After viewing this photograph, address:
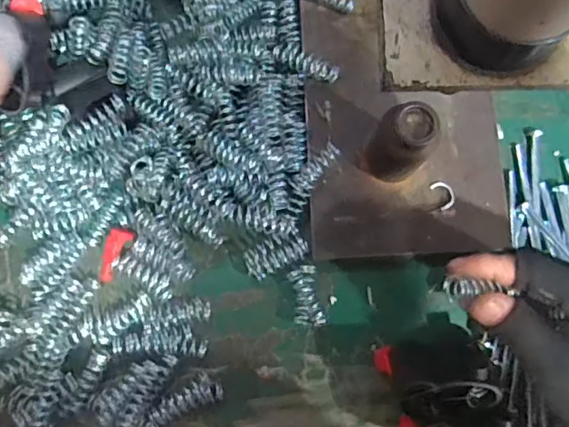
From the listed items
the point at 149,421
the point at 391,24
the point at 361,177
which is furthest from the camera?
the point at 361,177

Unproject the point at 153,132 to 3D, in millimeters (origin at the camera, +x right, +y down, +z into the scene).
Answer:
(-94, -58, 386)

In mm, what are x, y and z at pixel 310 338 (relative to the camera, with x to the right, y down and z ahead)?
(18, 90, 384)

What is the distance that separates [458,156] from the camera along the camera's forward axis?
0.396 m

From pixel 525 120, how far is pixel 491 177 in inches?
2.41

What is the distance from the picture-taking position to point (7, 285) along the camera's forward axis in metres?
0.391

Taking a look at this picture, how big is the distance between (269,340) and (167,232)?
0.346 ft

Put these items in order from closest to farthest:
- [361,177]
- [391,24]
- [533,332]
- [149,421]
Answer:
[391,24], [533,332], [149,421], [361,177]

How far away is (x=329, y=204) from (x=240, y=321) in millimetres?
106

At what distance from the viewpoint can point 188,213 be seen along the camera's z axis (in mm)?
372

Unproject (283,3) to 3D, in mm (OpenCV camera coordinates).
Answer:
(-1, -165, 421)

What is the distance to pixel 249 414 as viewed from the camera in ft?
1.224

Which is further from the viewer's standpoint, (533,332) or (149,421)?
(149,421)

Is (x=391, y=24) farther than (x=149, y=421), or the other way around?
(x=149, y=421)

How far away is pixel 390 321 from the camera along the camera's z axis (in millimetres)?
385

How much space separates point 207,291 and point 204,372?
0.188ft

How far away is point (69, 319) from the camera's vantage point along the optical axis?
14.77 inches

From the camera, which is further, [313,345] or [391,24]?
[313,345]

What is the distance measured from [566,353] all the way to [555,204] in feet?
0.448

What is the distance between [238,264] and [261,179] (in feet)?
0.217

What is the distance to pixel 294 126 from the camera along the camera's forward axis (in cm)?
39.3

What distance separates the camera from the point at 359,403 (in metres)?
0.373

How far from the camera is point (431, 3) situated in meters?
0.202
